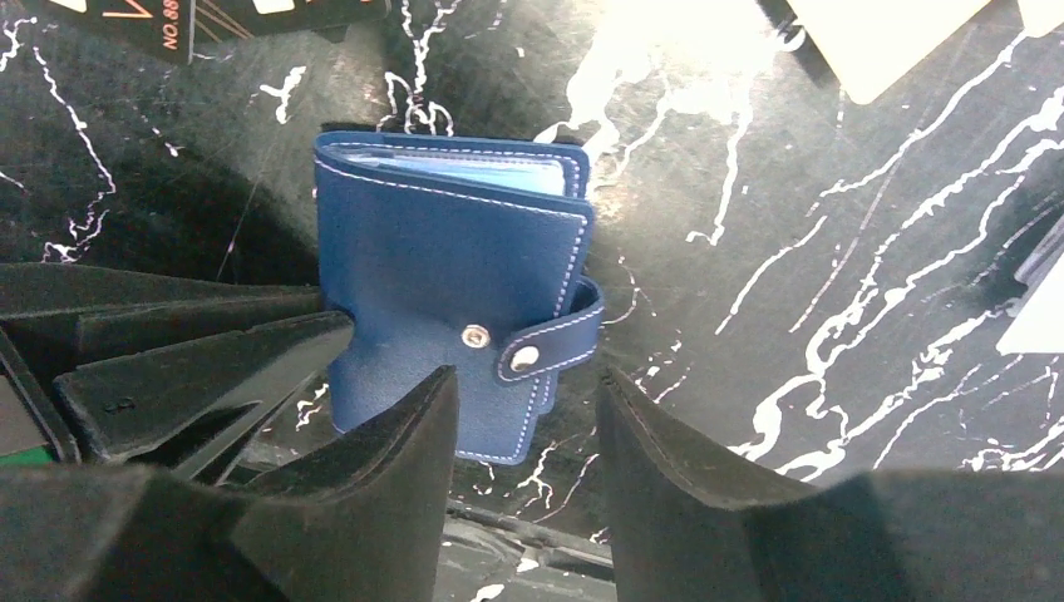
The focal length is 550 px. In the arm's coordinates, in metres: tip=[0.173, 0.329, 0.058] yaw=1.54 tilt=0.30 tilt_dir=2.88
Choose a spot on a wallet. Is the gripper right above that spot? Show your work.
Wallet: at (456, 216)
Spot straight below the gripper: (522, 342)
Error right in the image ≈ -0.016 m
Error up in the image ≈ 0.037 m
Image right, in the arm's axes = (cos(yaw), sin(yaw)) = (cos(1.54), sin(1.54)) = (0.031, 1.000)
Image up, in the arm's axes = (-sin(yaw), cos(yaw)) = (-1.000, 0.031)
Move = error right * image right + error up * image up = -0.016 * (0.031, 1.000) + 0.037 * (-1.000, 0.031) = (-0.037, -0.015) m
Target = tip + move = (0.173, 0.329) + (-0.037, -0.015) = (0.136, 0.314) m
Distance to move = sqrt((-0.037)^2 + (-0.015)^2) = 0.040 m
Lined up (within 0.02 m)? 0.040 >= 0.02, so no
